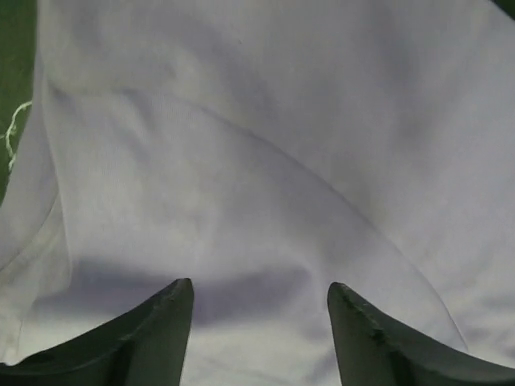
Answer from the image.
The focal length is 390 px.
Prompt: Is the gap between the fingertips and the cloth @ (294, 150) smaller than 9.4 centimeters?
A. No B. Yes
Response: B

